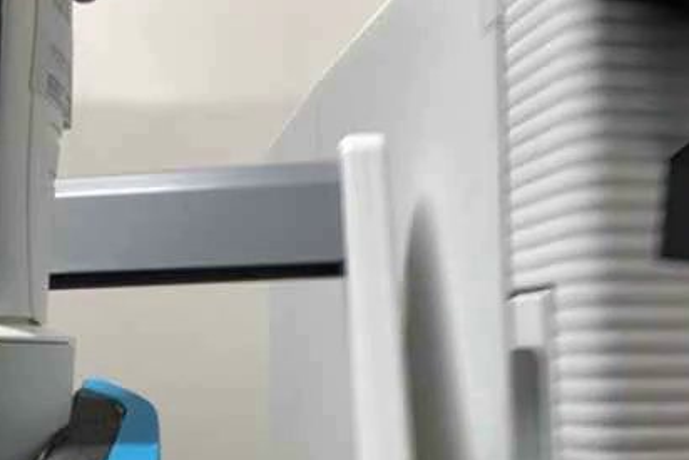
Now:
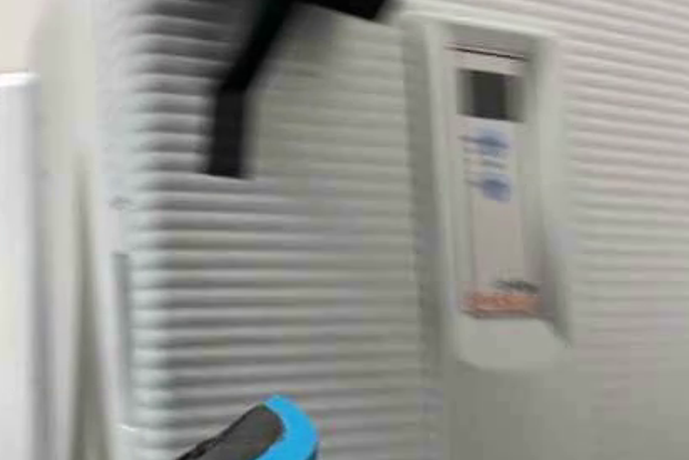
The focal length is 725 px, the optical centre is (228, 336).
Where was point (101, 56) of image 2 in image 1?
[531, 120]
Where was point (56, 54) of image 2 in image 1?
[411, 107]
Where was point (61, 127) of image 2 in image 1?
[418, 190]
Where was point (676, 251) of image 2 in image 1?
out of view
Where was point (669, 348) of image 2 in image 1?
out of view
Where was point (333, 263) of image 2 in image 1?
out of view
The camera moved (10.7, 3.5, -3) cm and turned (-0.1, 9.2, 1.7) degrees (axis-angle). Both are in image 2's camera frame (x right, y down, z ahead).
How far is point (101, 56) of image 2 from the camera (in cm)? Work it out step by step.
Same point in image 1: (531, 120)
Lens distortion: small
Corrected for the turn = (531, 120) rotated by (0.1, -9.2, -1.7) degrees = (396, 123)
Shift in x = 396 - 101 = 295 px
Pixels from centre = 396 - 228 = 168 px
Depth = (focal length * move right - pixels from centre * move ahead) / shift = (725 * 10.7 - 168 * (-3)) / 295 = (7757.5 - (-504)) / 295 = 8261.5 / 295 = 28.0 cm
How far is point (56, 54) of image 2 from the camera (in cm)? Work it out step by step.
Same point in image 1: (411, 107)
Lens distortion: small
Corrected for the turn = (411, 107) rotated by (0.1, -9.2, -1.7) degrees = (284, 108)
Shift in x = 284 - 56 = 228 px
Pixels from centre = 284 - 228 = 56 px
Depth = (focal length * move right - pixels from centre * move ahead) / shift = (725 * 10.7 - 56 * (-3)) / 228 = (7757.5 - (-168)) / 228 = 7925.5 / 228 = 34.8 cm
